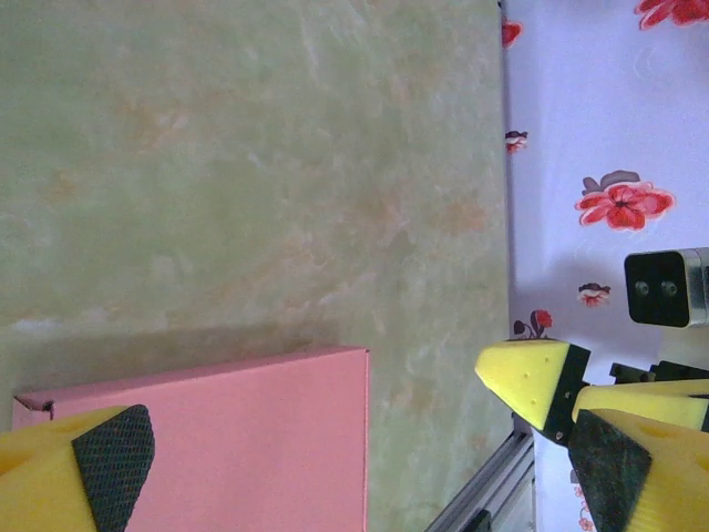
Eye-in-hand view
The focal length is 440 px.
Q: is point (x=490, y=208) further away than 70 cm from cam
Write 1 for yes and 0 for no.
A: 0
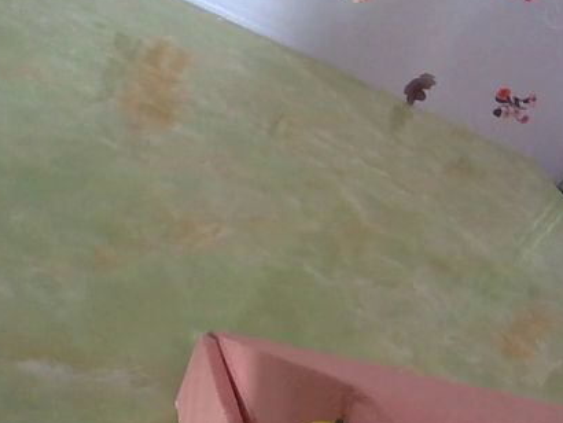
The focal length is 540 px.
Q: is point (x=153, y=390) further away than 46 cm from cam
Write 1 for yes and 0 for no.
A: 0
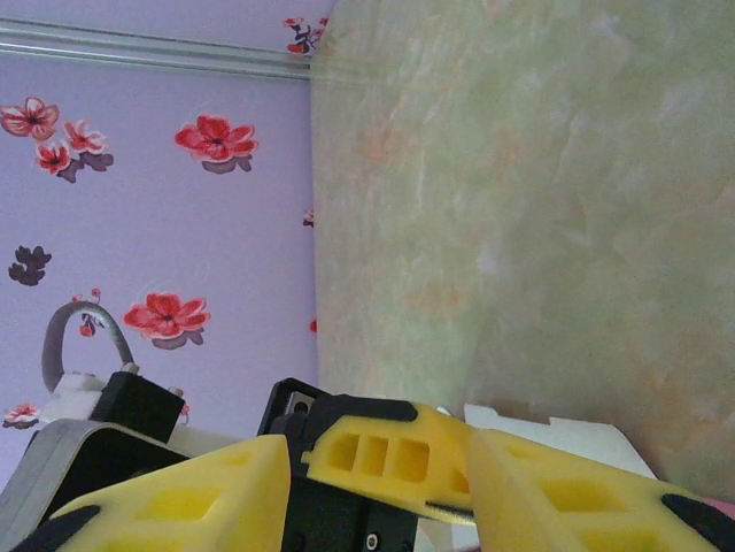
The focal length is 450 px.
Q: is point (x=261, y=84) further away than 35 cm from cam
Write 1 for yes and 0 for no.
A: 1
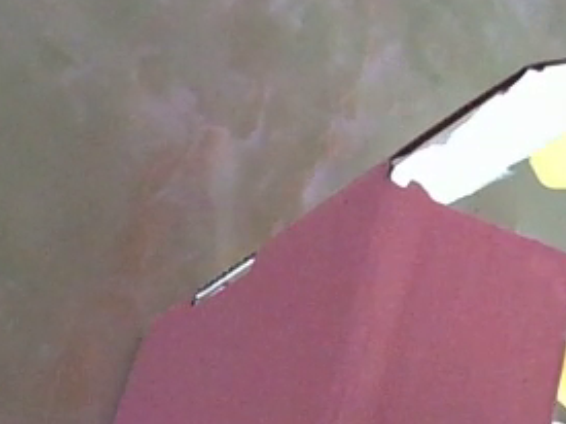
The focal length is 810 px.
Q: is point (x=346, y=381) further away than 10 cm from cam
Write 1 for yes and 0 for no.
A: 0
